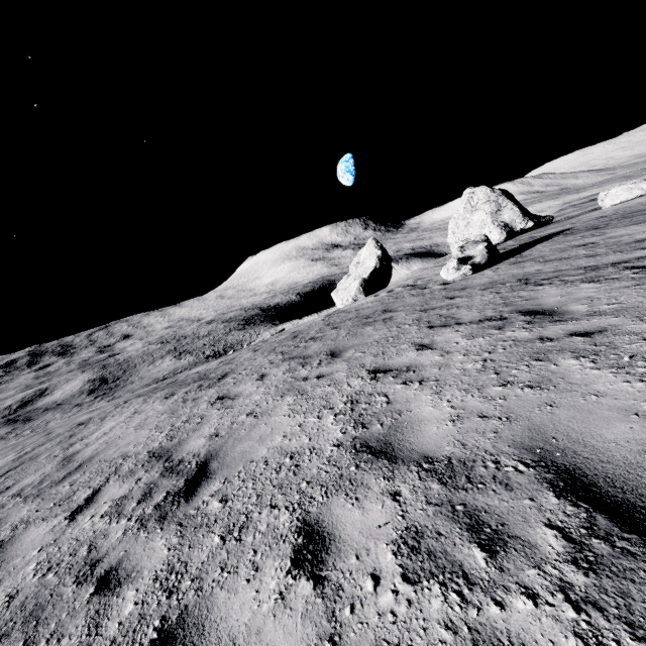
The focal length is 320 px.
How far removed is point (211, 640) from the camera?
6.61 ft

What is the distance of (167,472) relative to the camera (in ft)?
15.5

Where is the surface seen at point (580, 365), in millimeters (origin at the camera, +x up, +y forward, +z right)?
(-455, 3428, 2737)

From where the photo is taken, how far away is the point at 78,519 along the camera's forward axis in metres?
4.31

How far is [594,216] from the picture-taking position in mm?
17141

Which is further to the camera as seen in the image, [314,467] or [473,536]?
[314,467]

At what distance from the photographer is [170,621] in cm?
226

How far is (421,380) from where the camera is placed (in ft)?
14.8

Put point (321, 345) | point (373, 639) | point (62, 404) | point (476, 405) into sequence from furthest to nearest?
point (62, 404), point (321, 345), point (476, 405), point (373, 639)

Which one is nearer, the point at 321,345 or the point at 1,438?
the point at 321,345

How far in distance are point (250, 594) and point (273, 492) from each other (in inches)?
42.0

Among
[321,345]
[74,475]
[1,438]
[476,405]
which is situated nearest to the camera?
[476,405]

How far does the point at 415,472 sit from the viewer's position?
2787 mm

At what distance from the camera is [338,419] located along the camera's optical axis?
169 inches

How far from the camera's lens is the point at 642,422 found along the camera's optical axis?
241cm

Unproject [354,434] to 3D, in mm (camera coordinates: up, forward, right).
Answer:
(-1303, 3773, 371)

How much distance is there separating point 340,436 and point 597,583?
2545 mm

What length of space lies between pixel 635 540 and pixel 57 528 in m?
5.98

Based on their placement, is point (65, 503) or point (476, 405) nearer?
point (476, 405)

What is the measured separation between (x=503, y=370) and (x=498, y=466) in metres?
1.72

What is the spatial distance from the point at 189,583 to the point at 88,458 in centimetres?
600

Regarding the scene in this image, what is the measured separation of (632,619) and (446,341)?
4445mm

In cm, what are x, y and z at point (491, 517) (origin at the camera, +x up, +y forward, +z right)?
(-127, 212, 110)
